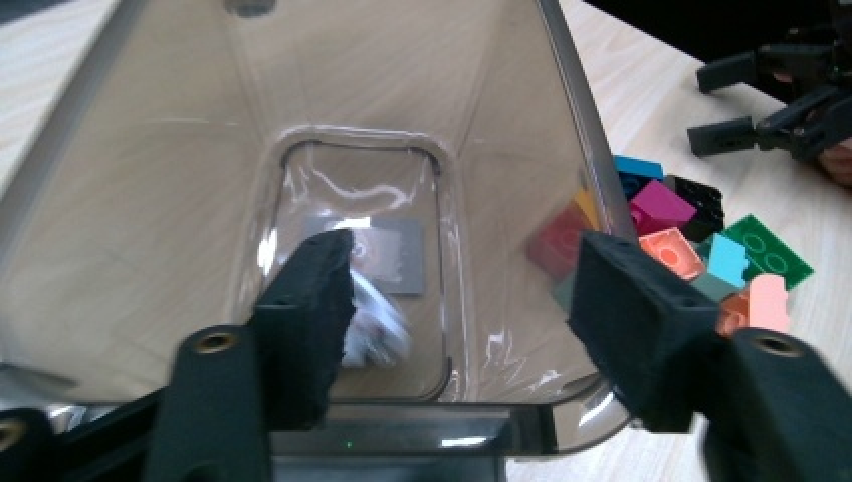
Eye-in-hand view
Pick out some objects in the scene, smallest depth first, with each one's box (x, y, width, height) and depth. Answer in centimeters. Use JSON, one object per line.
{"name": "pink toy brick", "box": [748, 273, 42, 60], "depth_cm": 25.0}
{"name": "light blue toy brick", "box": [691, 233, 59, 68], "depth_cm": 25.3}
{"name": "orange toy brick", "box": [639, 227, 66, 54], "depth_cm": 25.8}
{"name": "gray rectangular card", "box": [305, 217, 119, 78], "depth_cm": 26.0}
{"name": "magenta toy brick", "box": [629, 179, 68, 56], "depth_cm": 26.2}
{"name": "blue toy brick", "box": [615, 155, 48, 44], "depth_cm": 27.5}
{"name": "green toy brick", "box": [721, 215, 93, 76], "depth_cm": 28.2}

